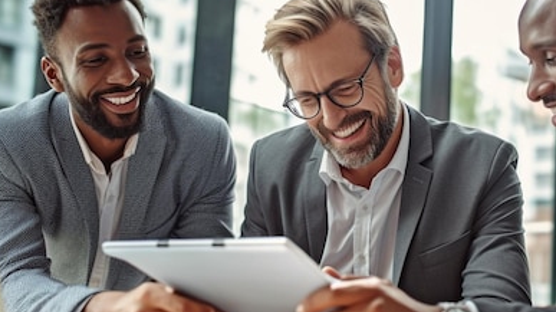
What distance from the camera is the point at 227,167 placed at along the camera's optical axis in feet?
8.64

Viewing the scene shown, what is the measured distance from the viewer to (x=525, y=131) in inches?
219

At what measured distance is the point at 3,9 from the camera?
13.4ft

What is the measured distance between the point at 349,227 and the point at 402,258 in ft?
0.62

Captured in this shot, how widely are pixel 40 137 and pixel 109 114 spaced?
180mm

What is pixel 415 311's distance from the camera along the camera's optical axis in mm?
1420

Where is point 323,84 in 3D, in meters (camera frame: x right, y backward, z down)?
(0.11, -2.36, -0.17)

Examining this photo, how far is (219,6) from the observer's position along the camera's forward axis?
365 cm

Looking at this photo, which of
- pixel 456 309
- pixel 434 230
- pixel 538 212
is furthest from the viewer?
pixel 538 212

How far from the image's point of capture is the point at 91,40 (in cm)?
266

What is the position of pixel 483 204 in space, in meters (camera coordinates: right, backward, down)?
(0.45, -2.22, 0.11)

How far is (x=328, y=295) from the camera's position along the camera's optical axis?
55.5 inches

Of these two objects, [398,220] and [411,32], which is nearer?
[398,220]

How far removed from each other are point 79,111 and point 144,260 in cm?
115

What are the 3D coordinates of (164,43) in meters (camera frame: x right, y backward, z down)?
(-0.41, -3.73, -0.41)

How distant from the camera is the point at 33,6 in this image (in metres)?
2.84

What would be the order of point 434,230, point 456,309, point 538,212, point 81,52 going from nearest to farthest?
point 456,309 → point 434,230 → point 81,52 → point 538,212

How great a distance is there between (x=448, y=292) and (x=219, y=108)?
1566mm

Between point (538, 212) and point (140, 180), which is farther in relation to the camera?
point (538, 212)

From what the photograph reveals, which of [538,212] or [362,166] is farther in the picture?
[538,212]

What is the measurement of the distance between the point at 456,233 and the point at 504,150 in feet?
0.79

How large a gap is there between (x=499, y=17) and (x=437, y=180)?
5.36ft

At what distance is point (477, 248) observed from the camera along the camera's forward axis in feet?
7.09
